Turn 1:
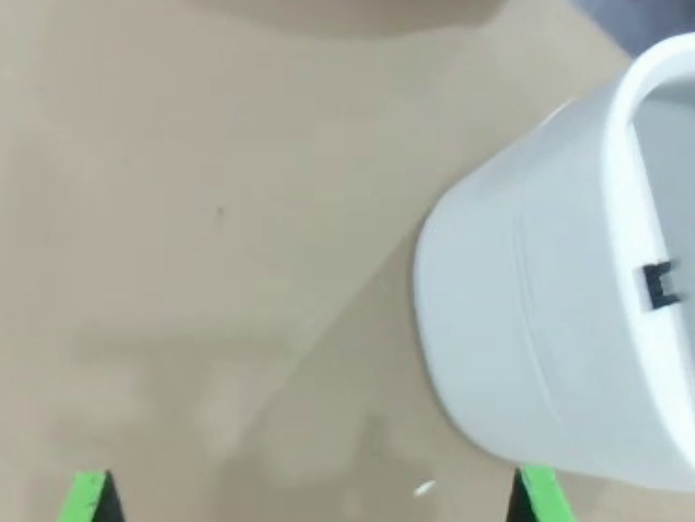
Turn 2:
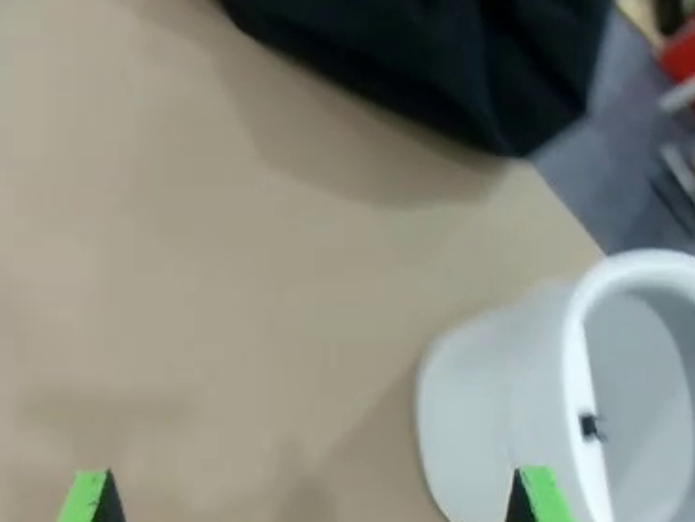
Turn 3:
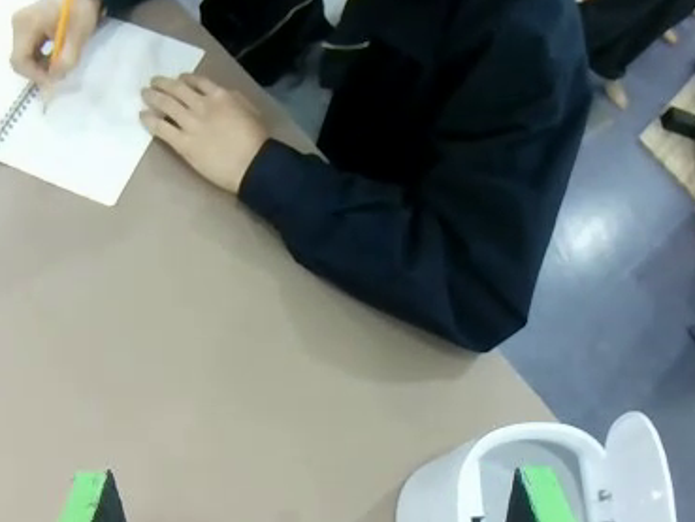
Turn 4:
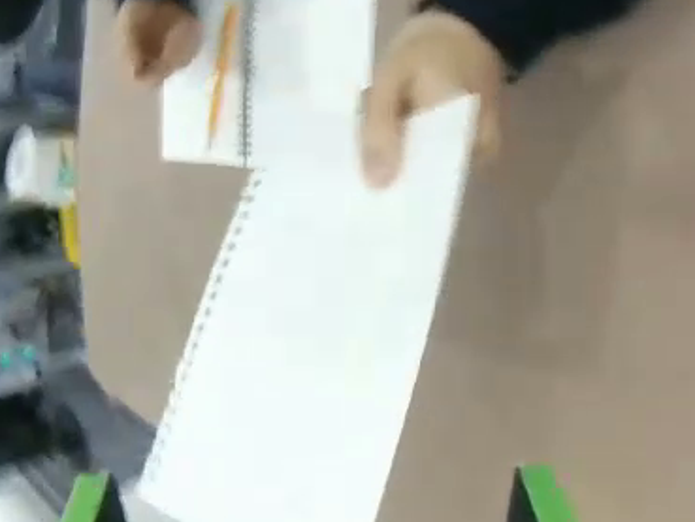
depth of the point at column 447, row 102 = 0.323 m
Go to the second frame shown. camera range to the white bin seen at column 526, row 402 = 0.260 m
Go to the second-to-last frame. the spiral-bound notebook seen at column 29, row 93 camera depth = 0.665 m
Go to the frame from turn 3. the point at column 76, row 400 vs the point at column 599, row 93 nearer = the point at column 76, row 400
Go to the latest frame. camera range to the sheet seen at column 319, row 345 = 0.309 m
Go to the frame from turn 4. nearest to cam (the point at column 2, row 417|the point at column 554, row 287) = the point at column 554, row 287
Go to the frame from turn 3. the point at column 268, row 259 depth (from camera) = 0.626 m
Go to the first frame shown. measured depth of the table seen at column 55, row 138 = 0.255 m
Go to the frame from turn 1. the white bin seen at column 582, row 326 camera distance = 0.168 m
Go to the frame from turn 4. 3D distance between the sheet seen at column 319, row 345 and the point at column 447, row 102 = 0.131 m
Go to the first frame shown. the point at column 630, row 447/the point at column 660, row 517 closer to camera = the point at column 630, row 447
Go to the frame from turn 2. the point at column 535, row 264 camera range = 0.410 m
